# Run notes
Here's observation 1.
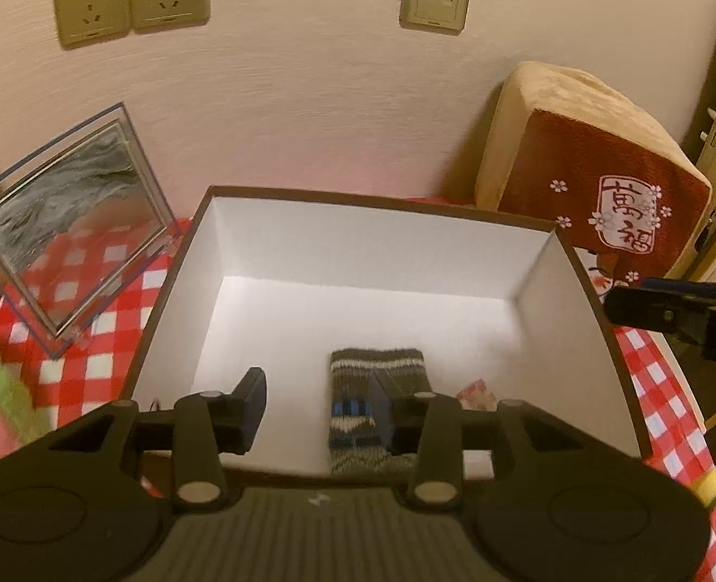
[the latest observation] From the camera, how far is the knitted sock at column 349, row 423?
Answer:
Around 31.0 centimetres
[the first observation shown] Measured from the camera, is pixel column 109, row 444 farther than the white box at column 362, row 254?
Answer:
No
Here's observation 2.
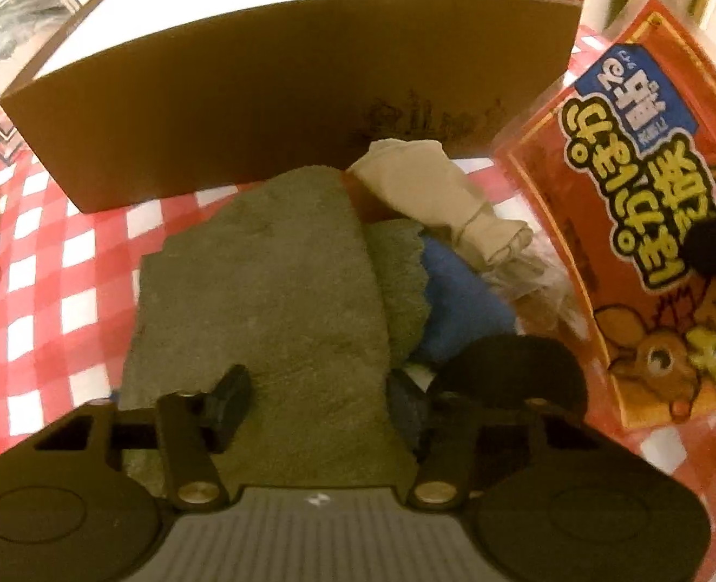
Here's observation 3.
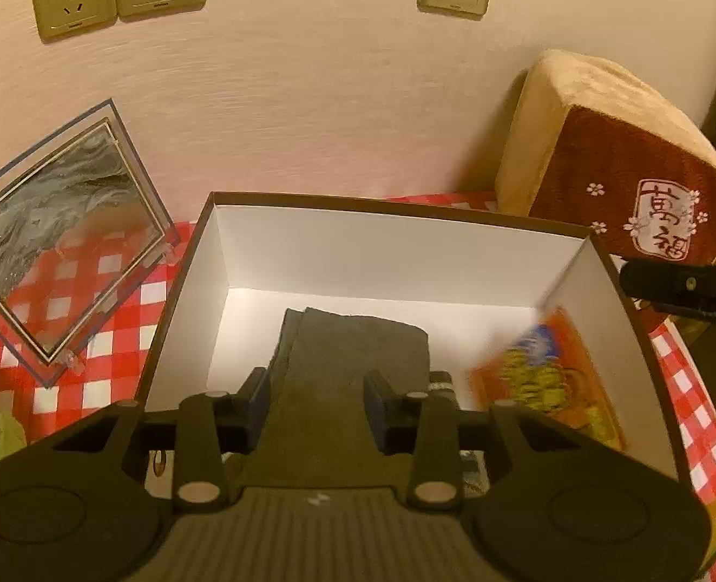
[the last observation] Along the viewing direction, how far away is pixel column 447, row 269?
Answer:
Around 36.9 centimetres
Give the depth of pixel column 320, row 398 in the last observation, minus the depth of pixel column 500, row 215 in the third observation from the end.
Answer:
-6.3 centimetres
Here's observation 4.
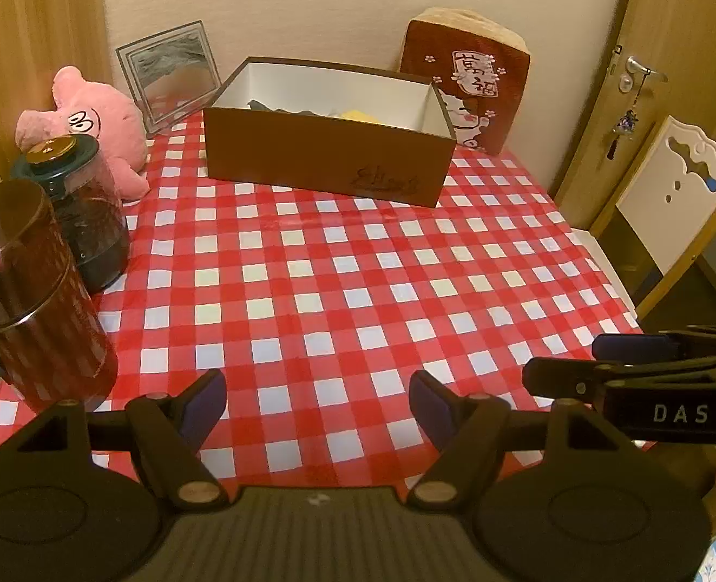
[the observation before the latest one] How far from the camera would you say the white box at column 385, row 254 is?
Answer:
Around 35.3 centimetres
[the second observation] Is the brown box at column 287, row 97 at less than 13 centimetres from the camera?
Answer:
No
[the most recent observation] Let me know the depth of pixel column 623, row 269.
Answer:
Around 147.4 centimetres
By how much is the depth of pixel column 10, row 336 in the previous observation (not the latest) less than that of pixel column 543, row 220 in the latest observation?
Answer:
38.2 centimetres
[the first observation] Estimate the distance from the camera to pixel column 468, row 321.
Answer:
Around 42.6 centimetres
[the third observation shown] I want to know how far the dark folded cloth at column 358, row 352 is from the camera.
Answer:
Around 33.9 centimetres
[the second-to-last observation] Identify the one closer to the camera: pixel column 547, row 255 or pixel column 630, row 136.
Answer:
Pixel column 630, row 136
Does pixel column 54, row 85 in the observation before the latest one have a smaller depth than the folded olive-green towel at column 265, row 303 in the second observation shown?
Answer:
No
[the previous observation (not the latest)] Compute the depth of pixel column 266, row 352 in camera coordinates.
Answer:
Around 34.7 centimetres
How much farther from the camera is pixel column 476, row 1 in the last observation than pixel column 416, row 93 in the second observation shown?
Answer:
53.3 centimetres
